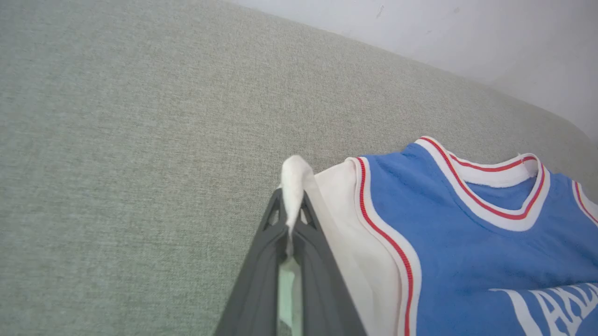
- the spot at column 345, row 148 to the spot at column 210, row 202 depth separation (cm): 5.0
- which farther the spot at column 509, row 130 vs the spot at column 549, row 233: spot at column 509, row 130
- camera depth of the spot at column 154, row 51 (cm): 18.5
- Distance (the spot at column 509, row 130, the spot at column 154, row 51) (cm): 41.6
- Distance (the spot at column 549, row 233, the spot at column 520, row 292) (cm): 9.2
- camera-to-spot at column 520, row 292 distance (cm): 15.5
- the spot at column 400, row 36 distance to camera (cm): 42.5
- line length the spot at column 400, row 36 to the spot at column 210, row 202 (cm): 46.1
